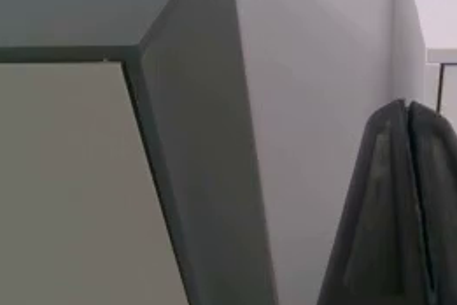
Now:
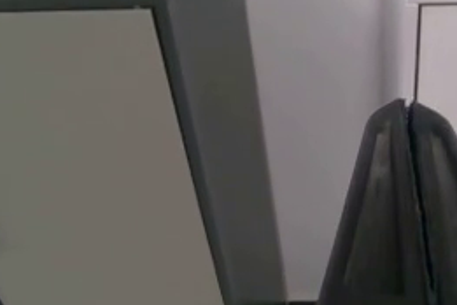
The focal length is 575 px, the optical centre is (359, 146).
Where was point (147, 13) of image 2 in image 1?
[117, 66]
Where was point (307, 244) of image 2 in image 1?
[306, 284]
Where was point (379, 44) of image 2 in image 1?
[388, 79]
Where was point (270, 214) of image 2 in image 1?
[266, 255]
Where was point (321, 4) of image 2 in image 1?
[325, 35]
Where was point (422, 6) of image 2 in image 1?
[445, 65]
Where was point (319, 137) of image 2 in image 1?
[321, 175]
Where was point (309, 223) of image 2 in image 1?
[308, 262]
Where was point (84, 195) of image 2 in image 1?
[48, 263]
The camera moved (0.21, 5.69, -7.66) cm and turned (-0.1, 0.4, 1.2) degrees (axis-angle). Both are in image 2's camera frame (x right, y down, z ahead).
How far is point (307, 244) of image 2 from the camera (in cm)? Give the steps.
Same point in image 1: (306, 284)
Lens distortion: small
Corrected for the turn = (306, 284) rotated by (0.1, -0.4, -1.2) degrees = (305, 284)
Shift in y = 284 - 244 = 40 px
Pixels from centre = 284 - 146 = 138 px
Depth = (focal length · move down - pixels from centre · move ahead) / shift = (575 · 5.69 - 138 · (-7.66)) / 40 = (3271.75 - (-1057.08)) / 40 = 4328.83 / 40 = 108.2 cm
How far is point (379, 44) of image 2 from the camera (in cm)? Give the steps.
Same point in image 1: (388, 79)
Lens distortion: small
Corrected for the turn = (388, 79) rotated by (0.1, -0.4, -1.2) degrees = (383, 77)
Shift in y = 77 - 44 = 33 px
Pixels from centre = 77 - 146 = -69 px
Depth = (focal length · move down - pixels from centre · move ahead) / shift = (575 · 5.69 - (-69) · (-7.66)) / 33 = (3271.75 - 528.54) / 33 = 2743.21 / 33 = 83.1 cm
